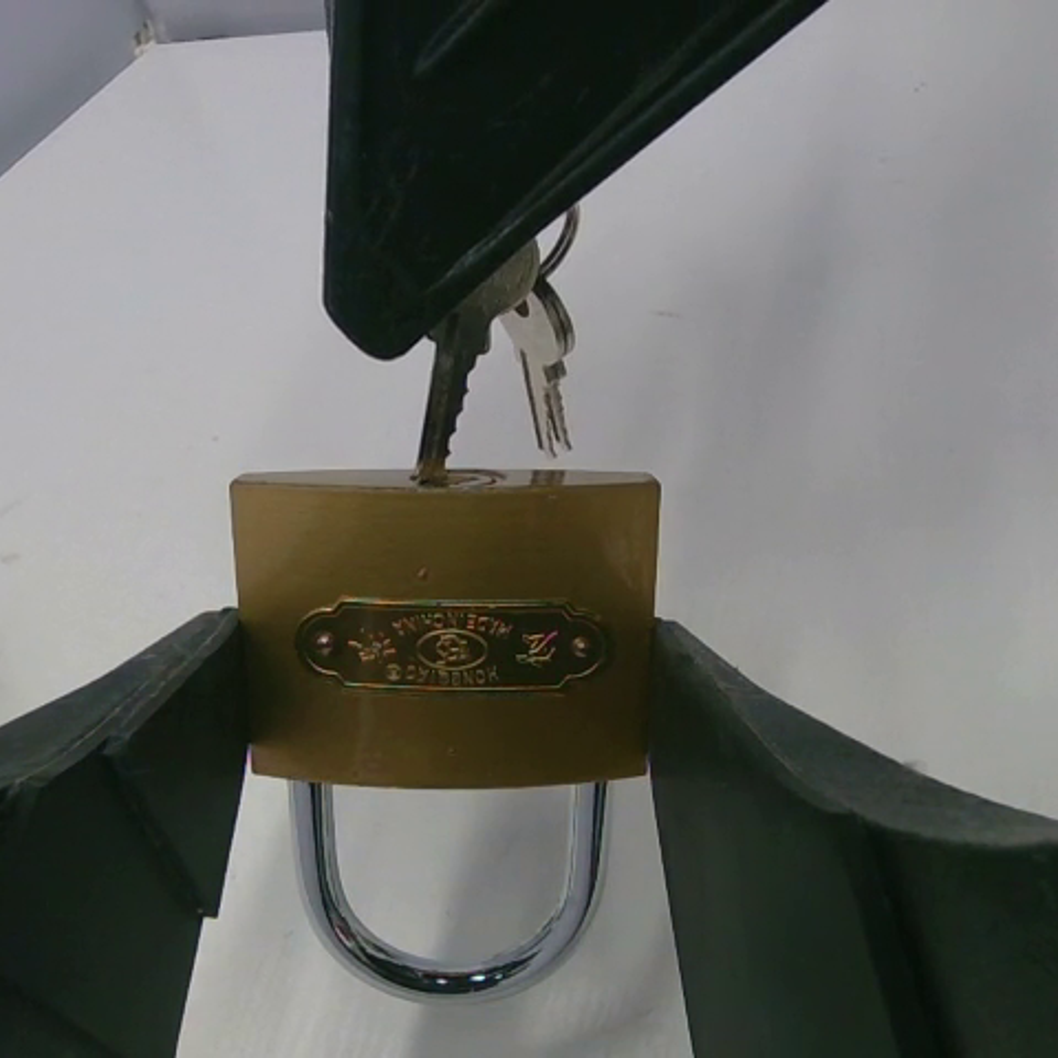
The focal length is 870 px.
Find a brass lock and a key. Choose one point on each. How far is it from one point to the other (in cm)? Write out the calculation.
Brass lock: at (450, 638), depth ≈ 13.2 cm
Key: at (463, 336), depth ≈ 12.9 cm
Difference in the image plane ≈ 4.5 cm
Depth difference = 13.2 - 12.9 = 0.3 cm
Total distance = √(difference in the image plane² + depth difference²) = √(4.5² + 0.3²) = 4.5 cm
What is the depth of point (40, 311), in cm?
46.5
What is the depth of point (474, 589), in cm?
13.1
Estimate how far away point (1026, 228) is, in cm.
34.1
